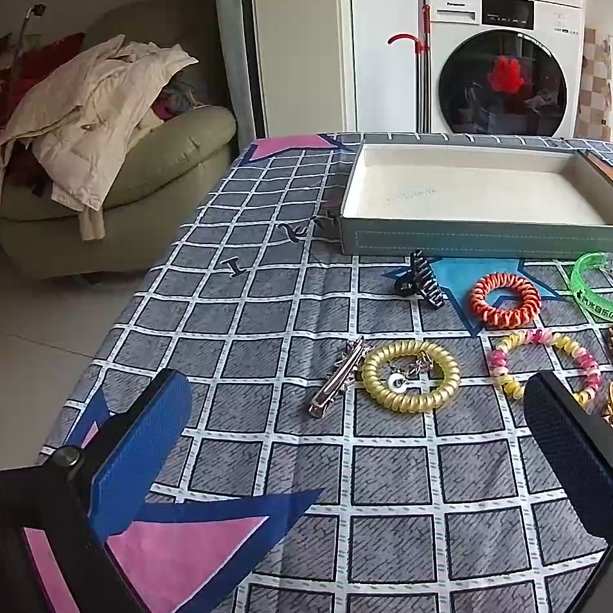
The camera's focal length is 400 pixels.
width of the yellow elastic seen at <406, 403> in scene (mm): 56
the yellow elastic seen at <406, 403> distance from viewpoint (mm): 201
